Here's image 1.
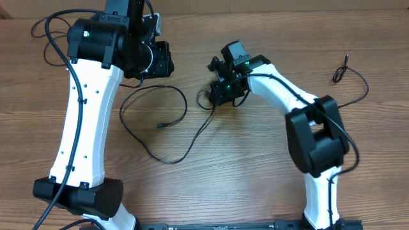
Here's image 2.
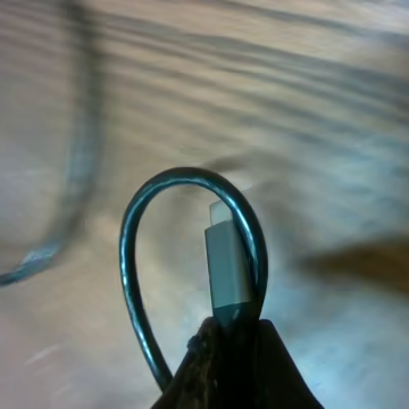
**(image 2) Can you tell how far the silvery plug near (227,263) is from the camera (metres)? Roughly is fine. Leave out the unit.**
0.09

